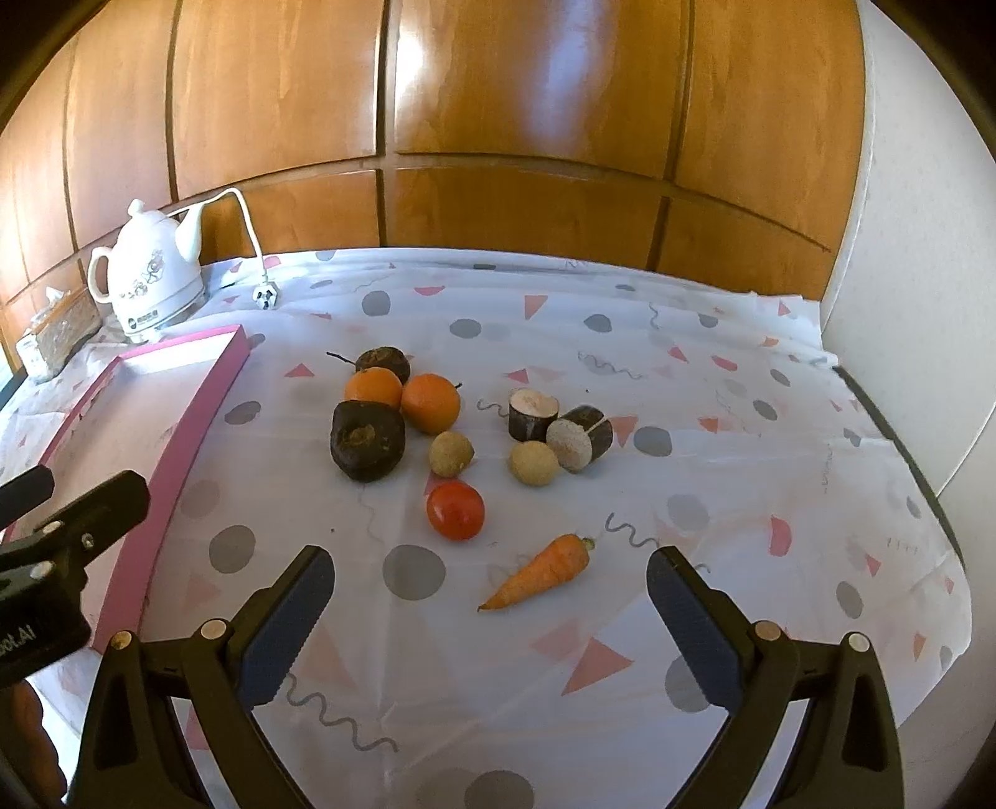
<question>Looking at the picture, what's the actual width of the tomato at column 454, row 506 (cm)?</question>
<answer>Around 3.1 centimeters across.</answer>
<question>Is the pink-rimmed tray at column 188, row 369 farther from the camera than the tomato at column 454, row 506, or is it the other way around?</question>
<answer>The pink-rimmed tray is deeper.</answer>
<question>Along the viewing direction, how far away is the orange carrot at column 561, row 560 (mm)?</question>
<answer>It's 168 millimeters away.</answer>
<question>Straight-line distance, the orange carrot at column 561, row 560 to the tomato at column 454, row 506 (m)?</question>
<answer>About 0.058 meters apart.</answer>
